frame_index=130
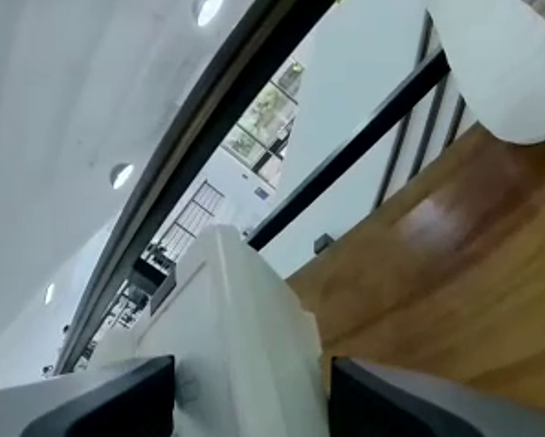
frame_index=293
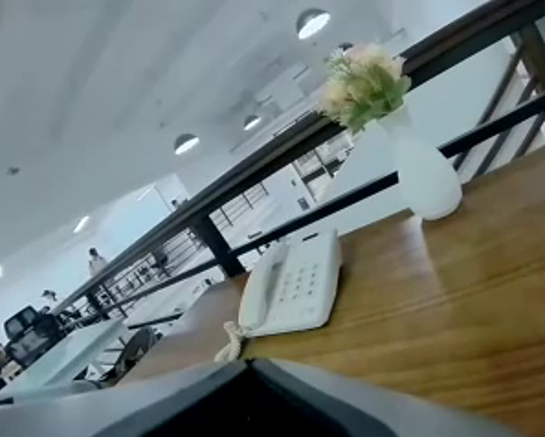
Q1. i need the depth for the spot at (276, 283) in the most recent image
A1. About 63.4 centimetres from the camera.

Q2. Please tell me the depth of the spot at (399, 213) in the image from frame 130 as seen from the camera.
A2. 40.2 centimetres.

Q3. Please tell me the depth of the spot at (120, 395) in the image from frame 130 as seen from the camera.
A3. The depth is 5.7 centimetres.

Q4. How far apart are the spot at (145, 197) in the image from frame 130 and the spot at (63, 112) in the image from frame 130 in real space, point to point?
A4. About 456.3 centimetres apart.

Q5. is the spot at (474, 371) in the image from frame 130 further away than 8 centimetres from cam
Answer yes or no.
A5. yes

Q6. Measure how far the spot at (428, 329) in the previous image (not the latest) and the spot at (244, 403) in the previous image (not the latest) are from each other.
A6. Roughly 24.7 centimetres.

